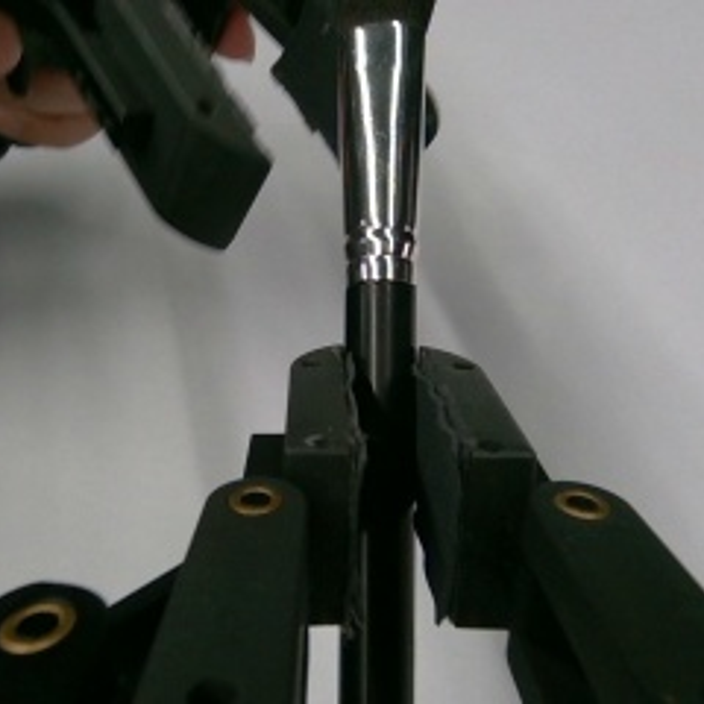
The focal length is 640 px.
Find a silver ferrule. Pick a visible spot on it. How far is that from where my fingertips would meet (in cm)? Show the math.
Where the fingertips would meet: pixel (366, 389), depth ≈ 11.2 cm
Silver ferrule: pixel (382, 45), depth ≈ 8.8 cm
Forward = object depth − fingertip depth = 8.8 − 11.2 = -2.4 cm
Right of the fingertips ≈ 0.0 cm
Down from the fingertips ≈ -4.9 cm
Straight-line distance = √(forward² + right² + down²) = √((-2.4)² + 0.0² + (-4.9)²) = 5.5 cm
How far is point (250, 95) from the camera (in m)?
0.345
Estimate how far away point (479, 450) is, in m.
0.070
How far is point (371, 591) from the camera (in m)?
0.085
